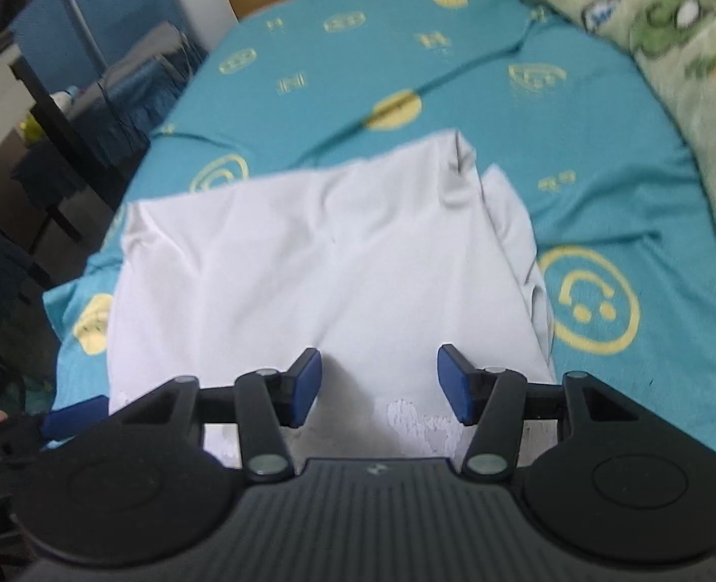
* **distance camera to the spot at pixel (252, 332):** 19.1 cm.
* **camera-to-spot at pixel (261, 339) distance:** 18.7 cm.
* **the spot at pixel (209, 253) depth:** 23.1 cm.
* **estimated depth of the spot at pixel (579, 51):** 35.2 cm.
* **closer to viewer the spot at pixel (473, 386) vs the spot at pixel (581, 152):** The spot at pixel (473, 386).
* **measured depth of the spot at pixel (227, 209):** 24.8 cm.
